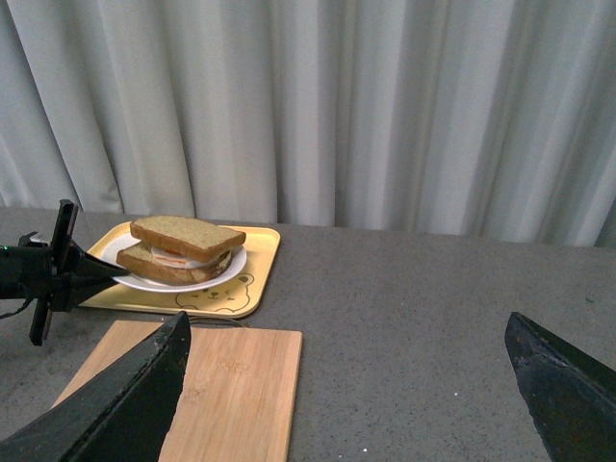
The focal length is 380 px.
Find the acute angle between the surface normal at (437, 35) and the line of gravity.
85 deg
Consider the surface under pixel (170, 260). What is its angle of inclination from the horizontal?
15 deg
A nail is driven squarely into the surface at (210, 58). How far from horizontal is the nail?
2 deg
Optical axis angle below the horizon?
30 deg
